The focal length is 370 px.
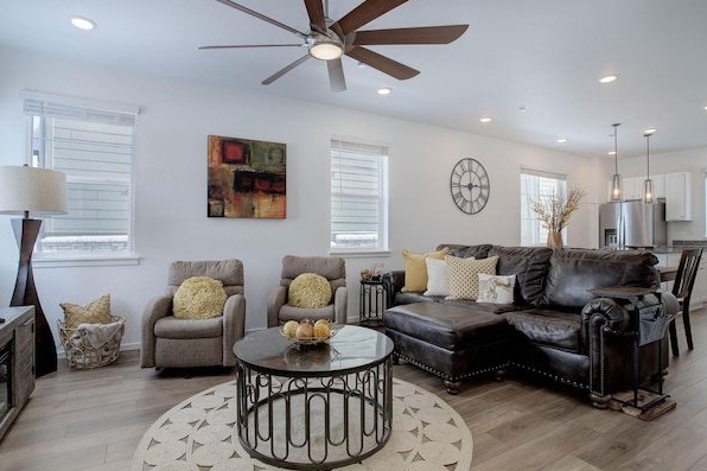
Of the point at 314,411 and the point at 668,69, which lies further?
the point at 668,69

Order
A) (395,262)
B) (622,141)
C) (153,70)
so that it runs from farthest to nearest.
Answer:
(622,141), (395,262), (153,70)

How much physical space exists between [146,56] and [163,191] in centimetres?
123

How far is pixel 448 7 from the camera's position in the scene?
100 inches

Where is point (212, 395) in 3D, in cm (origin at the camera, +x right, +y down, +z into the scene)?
(-99, 113, 254)

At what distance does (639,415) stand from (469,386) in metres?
1.02

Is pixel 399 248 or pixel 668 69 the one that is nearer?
pixel 668 69

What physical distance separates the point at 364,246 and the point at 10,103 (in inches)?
150

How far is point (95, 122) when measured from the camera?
3396mm

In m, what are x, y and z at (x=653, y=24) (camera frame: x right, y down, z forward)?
(2.26, -1.59, 2.81)

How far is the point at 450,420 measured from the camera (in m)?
2.23

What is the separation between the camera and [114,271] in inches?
136

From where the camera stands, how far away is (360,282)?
460cm

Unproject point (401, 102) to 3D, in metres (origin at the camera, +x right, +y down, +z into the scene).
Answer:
(0.58, -1.61, 4.44)

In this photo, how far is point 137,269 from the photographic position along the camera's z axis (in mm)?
3540

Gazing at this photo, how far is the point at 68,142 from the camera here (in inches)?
131

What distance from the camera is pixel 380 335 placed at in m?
2.33

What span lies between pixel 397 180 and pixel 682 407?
3.58 m

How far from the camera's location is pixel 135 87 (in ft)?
11.6

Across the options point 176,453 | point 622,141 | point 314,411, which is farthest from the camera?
point 622,141

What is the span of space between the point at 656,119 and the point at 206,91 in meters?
5.80

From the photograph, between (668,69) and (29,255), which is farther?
(668,69)

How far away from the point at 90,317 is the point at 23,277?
0.59 m
